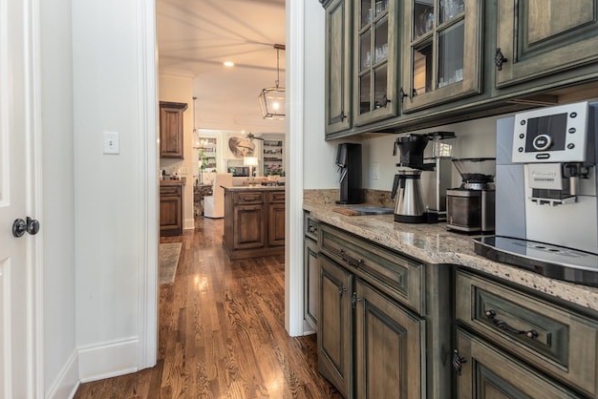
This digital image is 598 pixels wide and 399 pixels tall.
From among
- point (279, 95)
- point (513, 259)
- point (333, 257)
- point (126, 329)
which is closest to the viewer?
point (513, 259)

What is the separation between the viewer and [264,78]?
594cm

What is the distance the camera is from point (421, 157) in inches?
58.3

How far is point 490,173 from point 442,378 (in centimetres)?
77

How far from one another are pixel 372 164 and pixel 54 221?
6.06 feet

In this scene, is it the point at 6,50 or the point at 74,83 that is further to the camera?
the point at 74,83

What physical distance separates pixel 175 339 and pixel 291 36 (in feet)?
7.02

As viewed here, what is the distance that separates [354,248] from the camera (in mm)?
1306

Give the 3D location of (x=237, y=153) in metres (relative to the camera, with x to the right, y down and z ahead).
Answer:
(-2.44, -1.84, 12.71)

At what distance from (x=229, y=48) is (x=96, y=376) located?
13.6 feet

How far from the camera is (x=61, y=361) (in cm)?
151

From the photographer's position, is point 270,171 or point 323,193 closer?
point 323,193

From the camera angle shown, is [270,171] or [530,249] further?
[270,171]

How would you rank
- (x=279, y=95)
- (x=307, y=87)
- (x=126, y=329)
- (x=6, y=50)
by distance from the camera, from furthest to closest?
(x=279, y=95) > (x=307, y=87) > (x=126, y=329) > (x=6, y=50)

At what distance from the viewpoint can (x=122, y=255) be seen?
5.81ft

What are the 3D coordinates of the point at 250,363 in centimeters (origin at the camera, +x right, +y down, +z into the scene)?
(-28, 94, 184)

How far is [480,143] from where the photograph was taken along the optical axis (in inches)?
55.6

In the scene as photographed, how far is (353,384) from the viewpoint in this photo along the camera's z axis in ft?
4.37

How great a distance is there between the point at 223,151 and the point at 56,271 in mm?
11511

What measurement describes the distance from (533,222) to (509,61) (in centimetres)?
49

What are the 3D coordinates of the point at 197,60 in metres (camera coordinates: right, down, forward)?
(-1.61, -2.20, 5.07)

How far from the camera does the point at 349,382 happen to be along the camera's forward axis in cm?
135

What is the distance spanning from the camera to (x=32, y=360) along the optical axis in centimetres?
122
